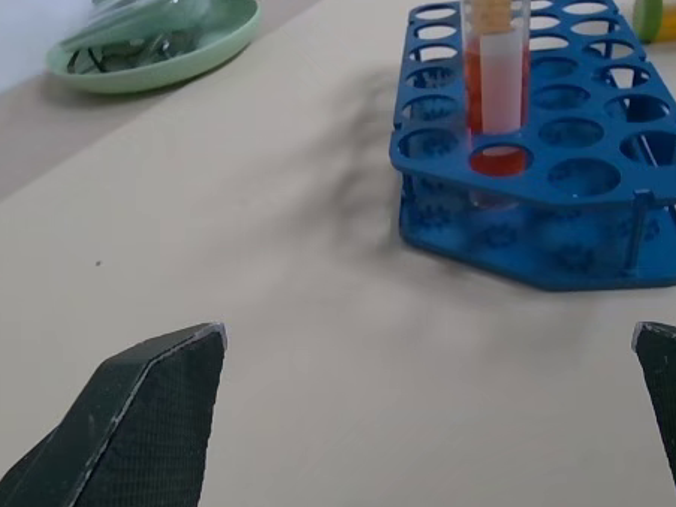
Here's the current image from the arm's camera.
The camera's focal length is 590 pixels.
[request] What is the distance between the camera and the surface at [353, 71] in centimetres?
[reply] 46.0
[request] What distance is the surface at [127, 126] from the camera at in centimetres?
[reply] 45.8
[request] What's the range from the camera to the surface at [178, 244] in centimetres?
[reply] 31.8
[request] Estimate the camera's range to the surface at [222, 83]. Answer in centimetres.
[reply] 49.0
